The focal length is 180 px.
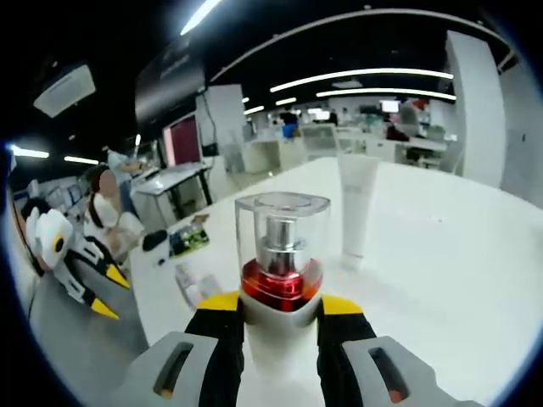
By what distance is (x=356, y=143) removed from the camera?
2143mm

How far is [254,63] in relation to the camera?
301.6 cm

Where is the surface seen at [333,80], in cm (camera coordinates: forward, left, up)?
(364.7, -131.2, 344.4)

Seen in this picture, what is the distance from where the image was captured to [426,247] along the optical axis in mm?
277

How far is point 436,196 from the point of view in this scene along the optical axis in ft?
1.48

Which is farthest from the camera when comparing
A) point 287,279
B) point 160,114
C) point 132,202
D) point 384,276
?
point 132,202

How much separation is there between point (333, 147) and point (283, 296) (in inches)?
77.59

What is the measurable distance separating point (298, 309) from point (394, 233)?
0.35 meters

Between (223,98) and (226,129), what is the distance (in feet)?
2.83

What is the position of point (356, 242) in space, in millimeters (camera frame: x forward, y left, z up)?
(248, -109, -44)

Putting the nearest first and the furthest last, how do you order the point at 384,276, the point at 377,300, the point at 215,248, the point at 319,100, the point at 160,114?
the point at 377,300 < the point at 384,276 < the point at 215,248 < the point at 160,114 < the point at 319,100

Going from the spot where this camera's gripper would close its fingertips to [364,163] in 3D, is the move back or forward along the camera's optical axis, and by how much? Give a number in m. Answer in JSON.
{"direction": "forward", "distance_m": 0.071}

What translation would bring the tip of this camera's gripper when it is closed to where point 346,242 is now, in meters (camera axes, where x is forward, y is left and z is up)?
(0.137, -0.088, 0.009)

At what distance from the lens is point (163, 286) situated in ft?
0.95

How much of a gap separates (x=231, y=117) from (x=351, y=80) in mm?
3255

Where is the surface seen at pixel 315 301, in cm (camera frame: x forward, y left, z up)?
(8.1, -1.6, -4.5)

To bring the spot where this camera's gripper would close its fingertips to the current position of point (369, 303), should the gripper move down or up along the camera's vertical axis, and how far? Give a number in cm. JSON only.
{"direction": "down", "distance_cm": 7.5}

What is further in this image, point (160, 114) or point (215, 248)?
point (160, 114)

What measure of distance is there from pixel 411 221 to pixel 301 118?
4372 millimetres

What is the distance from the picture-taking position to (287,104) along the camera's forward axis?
4.34 meters

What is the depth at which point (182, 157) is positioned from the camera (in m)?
0.73

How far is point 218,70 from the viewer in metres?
2.99

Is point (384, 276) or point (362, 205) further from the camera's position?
point (384, 276)

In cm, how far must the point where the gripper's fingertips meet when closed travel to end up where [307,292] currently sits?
5.6

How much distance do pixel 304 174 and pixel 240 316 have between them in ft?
2.55

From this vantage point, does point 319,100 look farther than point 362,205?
Yes

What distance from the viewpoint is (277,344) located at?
3.25 inches
